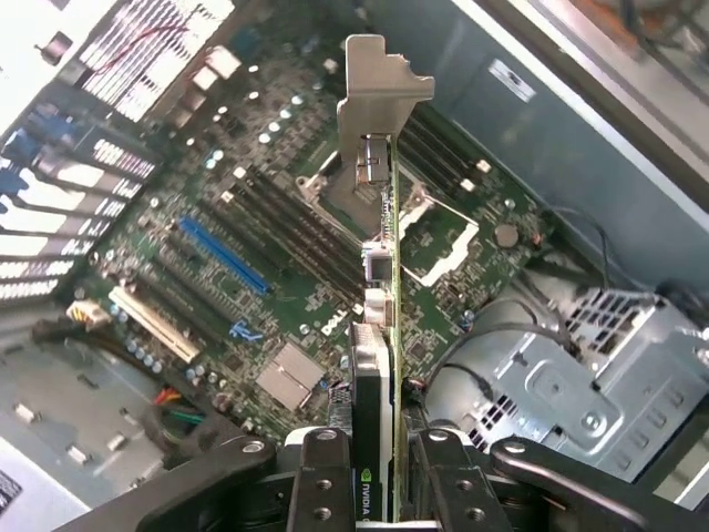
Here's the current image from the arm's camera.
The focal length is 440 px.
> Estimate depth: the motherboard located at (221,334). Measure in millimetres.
370 mm.
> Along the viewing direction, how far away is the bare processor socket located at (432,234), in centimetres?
37.3 cm.
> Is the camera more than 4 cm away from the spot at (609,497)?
Yes.
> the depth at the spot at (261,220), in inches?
14.4 in.
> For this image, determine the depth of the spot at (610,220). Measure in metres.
0.309 m.
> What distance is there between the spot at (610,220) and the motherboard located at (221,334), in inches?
12.4 in.
